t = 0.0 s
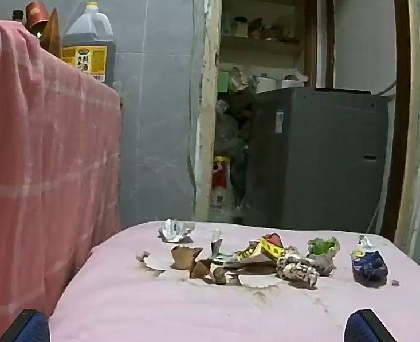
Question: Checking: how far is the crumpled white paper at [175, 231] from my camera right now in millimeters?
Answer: 505 mm.

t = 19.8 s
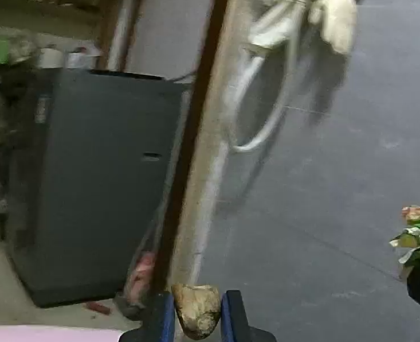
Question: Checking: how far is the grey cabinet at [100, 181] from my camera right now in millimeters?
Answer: 1151 mm.

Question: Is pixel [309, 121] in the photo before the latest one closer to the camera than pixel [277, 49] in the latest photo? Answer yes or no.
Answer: No.

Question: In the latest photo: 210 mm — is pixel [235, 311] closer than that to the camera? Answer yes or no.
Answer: Yes.

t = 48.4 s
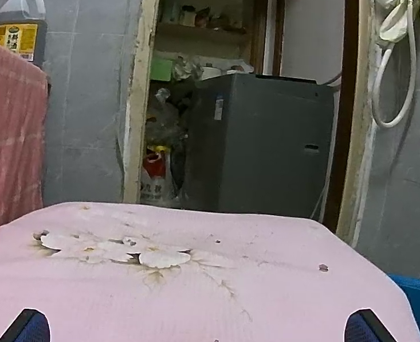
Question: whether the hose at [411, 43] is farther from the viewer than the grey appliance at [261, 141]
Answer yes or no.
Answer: No.

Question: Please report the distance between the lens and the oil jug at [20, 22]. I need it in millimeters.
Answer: 688 mm.

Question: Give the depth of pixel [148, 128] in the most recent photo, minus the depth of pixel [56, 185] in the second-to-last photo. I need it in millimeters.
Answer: 832 mm.

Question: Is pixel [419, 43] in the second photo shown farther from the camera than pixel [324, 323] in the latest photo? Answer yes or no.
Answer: Yes.

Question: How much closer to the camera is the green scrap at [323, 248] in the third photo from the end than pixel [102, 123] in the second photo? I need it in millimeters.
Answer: 665 mm.

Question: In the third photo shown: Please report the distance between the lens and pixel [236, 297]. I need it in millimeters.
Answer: 271 mm.

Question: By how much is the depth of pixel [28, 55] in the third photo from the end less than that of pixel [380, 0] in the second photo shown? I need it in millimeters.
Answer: 451 mm.

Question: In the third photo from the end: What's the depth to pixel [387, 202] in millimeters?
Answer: 1164 mm.

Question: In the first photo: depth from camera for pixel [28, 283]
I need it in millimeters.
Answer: 292 mm.

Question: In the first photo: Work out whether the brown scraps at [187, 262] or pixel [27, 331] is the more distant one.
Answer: The brown scraps at [187, 262].

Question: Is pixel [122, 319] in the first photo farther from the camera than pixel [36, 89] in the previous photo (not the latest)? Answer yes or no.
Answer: No.

